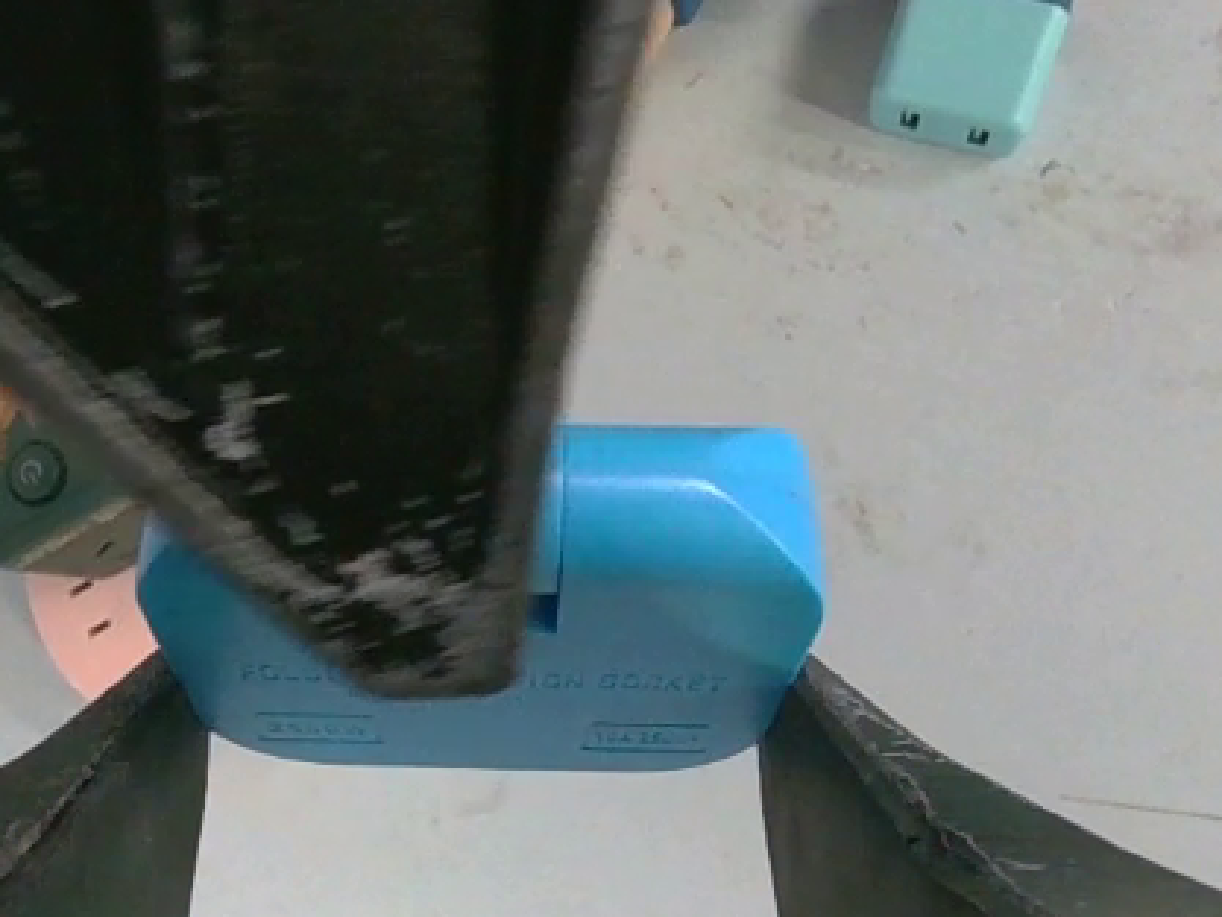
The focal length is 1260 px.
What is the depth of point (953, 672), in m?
0.328
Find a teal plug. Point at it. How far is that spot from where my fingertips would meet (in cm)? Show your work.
Where the fingertips would meet: at (491, 680), depth ≈ 14.9 cm
Teal plug: at (983, 13), depth ≈ 31.5 cm
Ahead = object depth - fingertip depth = 31.5 - 14.9 = 16.6 cm
Right of the fingertips ≈ 12.1 cm
Down from the fingertips ≈ -14.8 cm
Distance = √(ahead² + right² + down²) = √(16.6² + 12.1² + (-14.8)²) = 25.3 cm
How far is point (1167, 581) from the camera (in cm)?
31.9
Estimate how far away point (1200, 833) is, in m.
0.313
